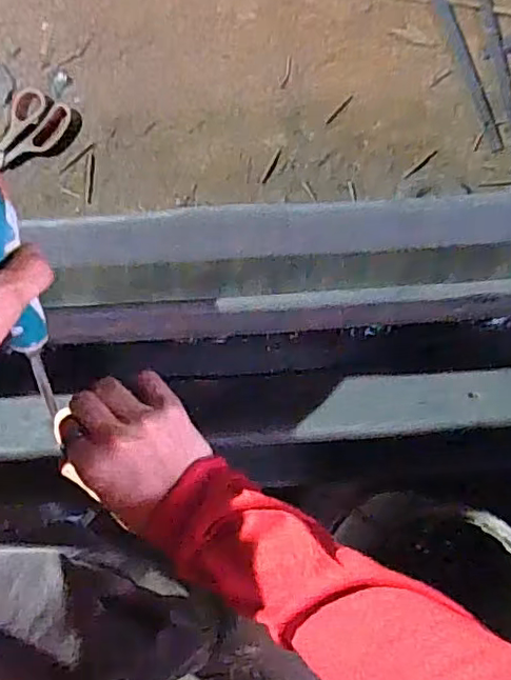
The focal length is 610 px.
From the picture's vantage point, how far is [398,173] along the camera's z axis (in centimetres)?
77.7

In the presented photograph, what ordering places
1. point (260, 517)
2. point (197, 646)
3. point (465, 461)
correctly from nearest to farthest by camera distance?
1. point (260, 517)
2. point (197, 646)
3. point (465, 461)

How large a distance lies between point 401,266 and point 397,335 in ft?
0.164

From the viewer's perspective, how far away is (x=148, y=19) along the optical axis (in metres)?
0.822

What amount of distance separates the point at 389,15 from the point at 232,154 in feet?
0.892

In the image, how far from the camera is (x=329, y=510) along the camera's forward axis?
677 millimetres

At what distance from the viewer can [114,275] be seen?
0.461 metres

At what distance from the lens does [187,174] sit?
779mm

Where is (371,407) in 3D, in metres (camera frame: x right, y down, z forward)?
(0.080, 0.048, 0.420)

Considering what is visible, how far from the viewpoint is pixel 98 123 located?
0.789m

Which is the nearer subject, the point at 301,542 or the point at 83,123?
the point at 301,542

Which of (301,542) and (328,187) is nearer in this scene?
(301,542)

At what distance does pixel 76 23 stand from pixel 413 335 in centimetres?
62.4

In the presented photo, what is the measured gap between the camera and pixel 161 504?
367 millimetres

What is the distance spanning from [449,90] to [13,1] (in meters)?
0.554

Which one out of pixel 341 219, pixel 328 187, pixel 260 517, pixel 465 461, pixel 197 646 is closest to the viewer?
pixel 260 517

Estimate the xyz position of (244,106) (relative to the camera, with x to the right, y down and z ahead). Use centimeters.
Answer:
(-1.3, -28.7, 80.0)

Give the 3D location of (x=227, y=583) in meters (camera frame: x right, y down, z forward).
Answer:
(-0.017, 0.144, 0.348)

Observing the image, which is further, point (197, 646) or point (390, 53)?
point (390, 53)

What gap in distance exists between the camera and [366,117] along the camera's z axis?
79.5 cm

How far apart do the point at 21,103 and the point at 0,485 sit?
0.463m

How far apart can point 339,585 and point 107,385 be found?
187 mm

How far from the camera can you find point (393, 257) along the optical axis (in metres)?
0.455
